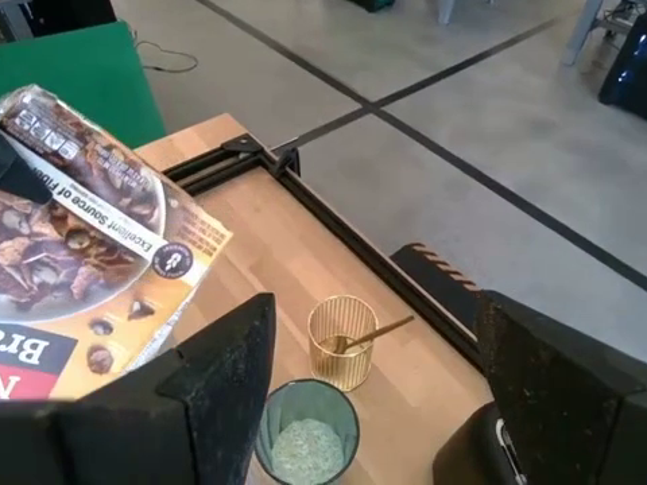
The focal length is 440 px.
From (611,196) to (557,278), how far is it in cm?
65.8

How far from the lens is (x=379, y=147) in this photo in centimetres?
229.3

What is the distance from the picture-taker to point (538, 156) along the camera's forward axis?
225.5 centimetres

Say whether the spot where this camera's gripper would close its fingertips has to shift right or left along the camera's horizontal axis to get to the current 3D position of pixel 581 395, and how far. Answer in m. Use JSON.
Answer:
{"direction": "right", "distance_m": 0.027}

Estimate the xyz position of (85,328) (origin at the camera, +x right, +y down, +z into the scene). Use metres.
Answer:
(-0.195, 0.070, 0.361)

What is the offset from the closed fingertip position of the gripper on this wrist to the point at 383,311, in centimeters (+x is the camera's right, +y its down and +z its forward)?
(7.4, 8.1, 51.7)

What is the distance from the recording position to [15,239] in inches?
13.04

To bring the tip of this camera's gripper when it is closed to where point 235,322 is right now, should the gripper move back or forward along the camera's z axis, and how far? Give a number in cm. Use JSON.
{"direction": "back", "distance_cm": 2.3}

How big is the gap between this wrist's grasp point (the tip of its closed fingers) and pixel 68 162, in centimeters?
31.3

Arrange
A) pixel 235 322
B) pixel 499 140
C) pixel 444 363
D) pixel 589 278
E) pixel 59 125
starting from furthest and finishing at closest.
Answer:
pixel 499 140
pixel 589 278
pixel 444 363
pixel 59 125
pixel 235 322

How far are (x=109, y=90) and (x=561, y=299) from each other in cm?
196.8

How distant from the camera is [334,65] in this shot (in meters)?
2.869

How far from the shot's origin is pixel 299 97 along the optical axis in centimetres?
261.3

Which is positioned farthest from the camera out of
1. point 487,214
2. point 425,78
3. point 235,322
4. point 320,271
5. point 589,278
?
point 425,78

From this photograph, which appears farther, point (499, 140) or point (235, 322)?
point (499, 140)

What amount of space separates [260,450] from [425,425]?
0.787 ft

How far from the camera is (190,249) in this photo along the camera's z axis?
0.391 m

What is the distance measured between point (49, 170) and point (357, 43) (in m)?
3.092

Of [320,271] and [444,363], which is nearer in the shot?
[444,363]

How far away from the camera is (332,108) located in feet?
8.322

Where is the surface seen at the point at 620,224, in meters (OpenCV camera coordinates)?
(1.358, -0.083, 1.953)

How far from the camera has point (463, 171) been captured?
216.9cm

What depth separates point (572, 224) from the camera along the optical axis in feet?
6.393

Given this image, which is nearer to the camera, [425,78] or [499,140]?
[499,140]

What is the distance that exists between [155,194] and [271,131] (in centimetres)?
209.2

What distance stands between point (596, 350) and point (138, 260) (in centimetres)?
36.4

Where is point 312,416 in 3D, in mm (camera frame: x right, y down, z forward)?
(-12, 180, 450)
